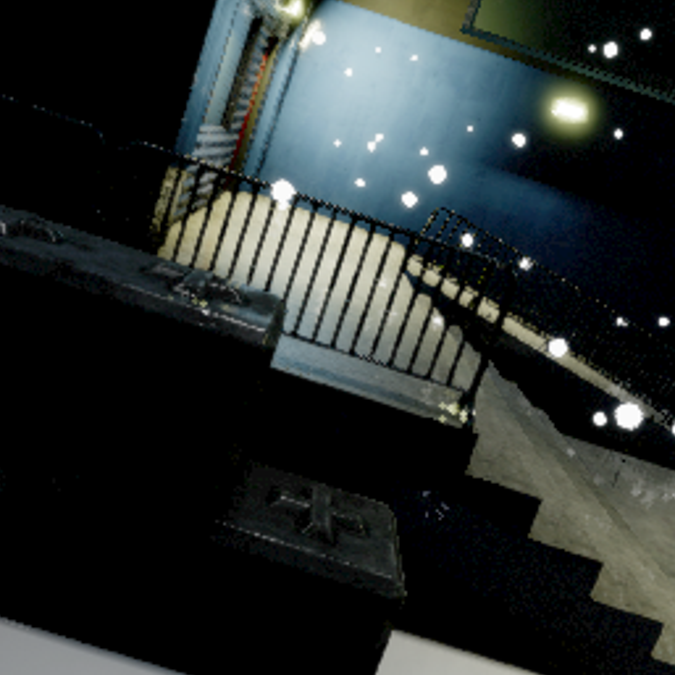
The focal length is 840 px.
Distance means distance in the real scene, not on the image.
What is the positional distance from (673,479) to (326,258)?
5679 mm

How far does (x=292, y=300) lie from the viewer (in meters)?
6.97

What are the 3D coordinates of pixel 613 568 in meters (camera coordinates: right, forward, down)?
(1.88, 5.91, 1.56)

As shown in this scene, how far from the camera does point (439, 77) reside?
14.1 meters

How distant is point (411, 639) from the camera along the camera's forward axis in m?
5.34

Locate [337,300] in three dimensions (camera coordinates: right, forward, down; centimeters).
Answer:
(-1, 762, -36)

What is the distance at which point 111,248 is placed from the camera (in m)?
4.55

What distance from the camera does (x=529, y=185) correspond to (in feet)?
47.8

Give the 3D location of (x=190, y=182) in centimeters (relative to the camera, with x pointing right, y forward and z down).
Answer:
(-158, 885, -168)

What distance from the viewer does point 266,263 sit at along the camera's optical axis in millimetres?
8228

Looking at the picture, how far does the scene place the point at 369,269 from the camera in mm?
10212

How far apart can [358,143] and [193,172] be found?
615cm

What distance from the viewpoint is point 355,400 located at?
5.03m

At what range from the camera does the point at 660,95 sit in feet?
46.6

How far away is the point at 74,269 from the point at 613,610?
3.83 m
